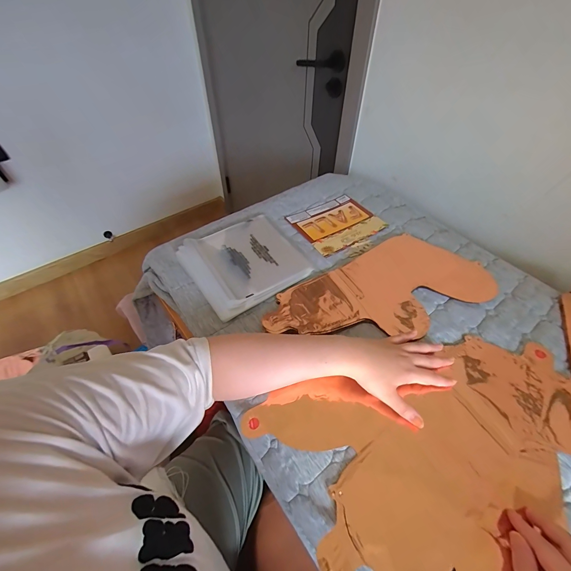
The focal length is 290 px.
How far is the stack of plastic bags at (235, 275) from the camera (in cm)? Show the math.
Edges: (196, 284), (284, 236)
True size ≈ 20.7 cm
Size in pixels = √((284 - 196)² + (284 - 236)²) = 100 px
Depth = focal length × true size / size in pixels = 290 × 20.7 / 100 = 60.0 cm
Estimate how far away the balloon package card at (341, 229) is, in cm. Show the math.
Edges: (285, 217), (386, 225)
True size ≈ 24.4 cm
Size in pixels = √((386 - 285)² + (225 - 217)²) = 101 px
Depth = focal length × true size / size in pixels = 290 × 24.4 / 101 = 70.1 cm
